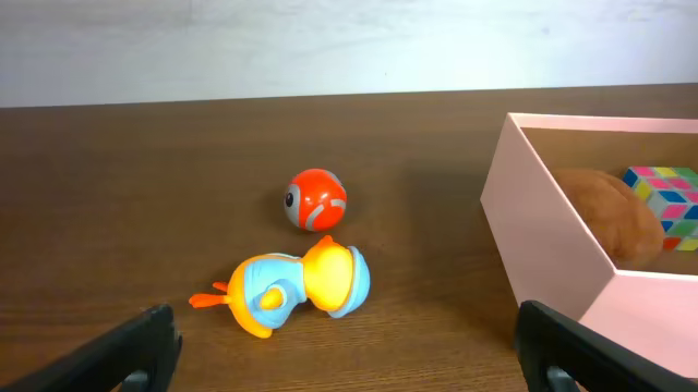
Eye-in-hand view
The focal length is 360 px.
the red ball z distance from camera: 0.311m
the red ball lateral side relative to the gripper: Left
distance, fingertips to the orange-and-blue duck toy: 0.151m
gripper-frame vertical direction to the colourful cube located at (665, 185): Down
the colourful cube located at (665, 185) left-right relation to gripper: Right
